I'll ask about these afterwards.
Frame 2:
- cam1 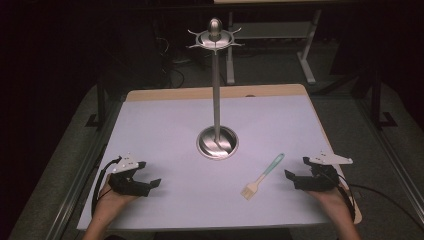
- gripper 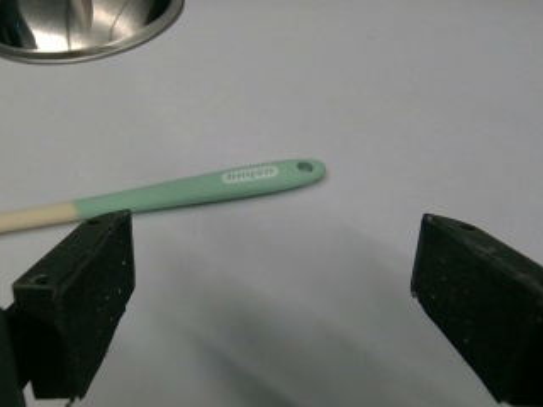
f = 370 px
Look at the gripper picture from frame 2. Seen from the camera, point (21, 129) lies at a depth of 182mm.
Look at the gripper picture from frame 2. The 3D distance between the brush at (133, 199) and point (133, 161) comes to 27mm.
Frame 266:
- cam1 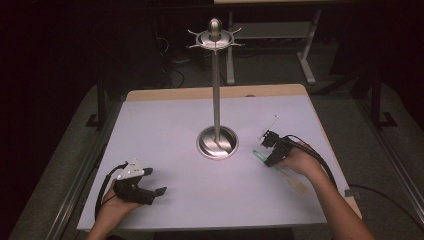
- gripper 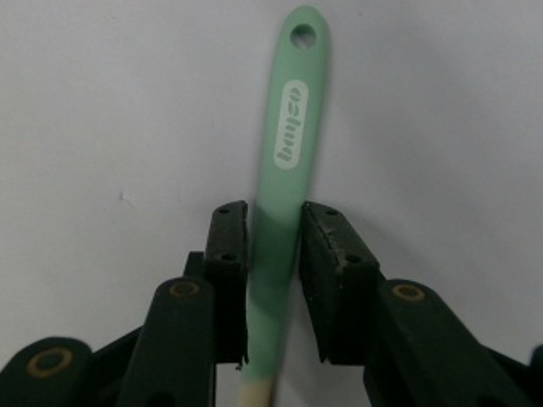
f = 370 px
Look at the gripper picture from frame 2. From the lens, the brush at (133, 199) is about 154mm away.
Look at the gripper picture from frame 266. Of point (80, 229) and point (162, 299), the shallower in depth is point (162, 299).
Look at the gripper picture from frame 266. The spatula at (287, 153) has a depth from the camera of 112mm.
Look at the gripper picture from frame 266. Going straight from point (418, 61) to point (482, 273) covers 68mm.
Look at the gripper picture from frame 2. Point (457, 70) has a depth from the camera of 225mm.
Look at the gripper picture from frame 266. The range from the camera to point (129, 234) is 114mm.
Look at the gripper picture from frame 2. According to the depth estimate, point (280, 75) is 217mm from the camera.
